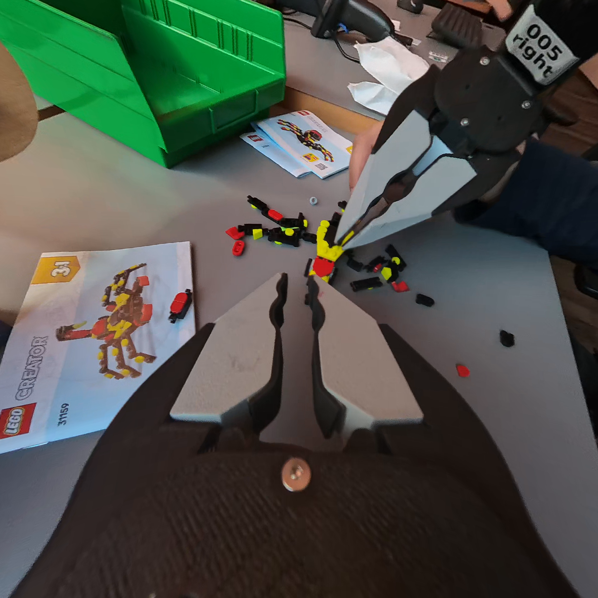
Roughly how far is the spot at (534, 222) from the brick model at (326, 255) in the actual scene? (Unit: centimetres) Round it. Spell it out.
Twenty-six centimetres
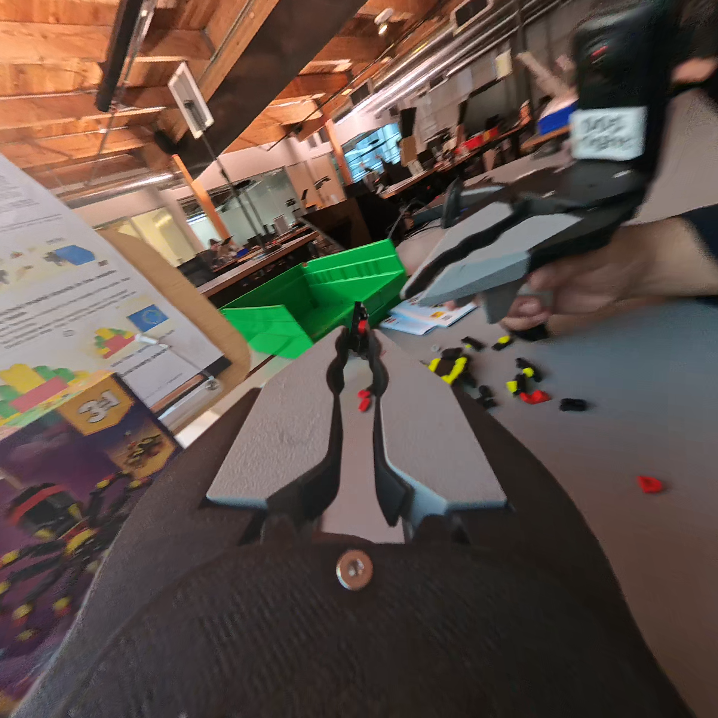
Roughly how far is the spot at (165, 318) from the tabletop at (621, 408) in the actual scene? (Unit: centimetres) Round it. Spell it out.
Forty-two centimetres
